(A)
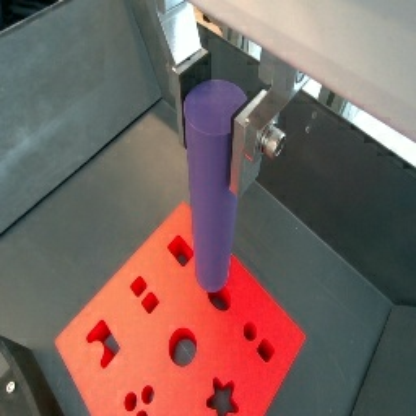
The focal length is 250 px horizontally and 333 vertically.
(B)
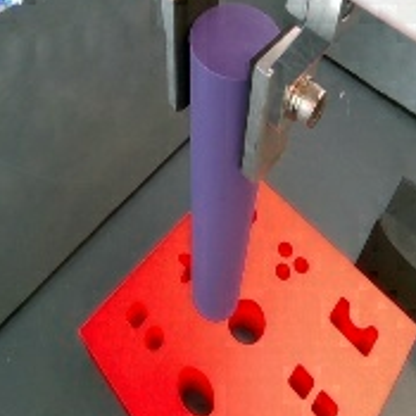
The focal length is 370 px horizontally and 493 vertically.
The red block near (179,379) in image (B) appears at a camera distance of 13.4 inches.
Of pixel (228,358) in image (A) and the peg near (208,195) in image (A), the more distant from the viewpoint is pixel (228,358) in image (A).
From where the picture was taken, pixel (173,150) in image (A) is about 20.7 inches away.
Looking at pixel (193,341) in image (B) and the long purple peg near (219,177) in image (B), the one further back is pixel (193,341) in image (B).
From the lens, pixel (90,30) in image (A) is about 19.2 inches away.
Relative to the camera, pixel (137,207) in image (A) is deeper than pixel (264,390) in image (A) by 6.5 inches.
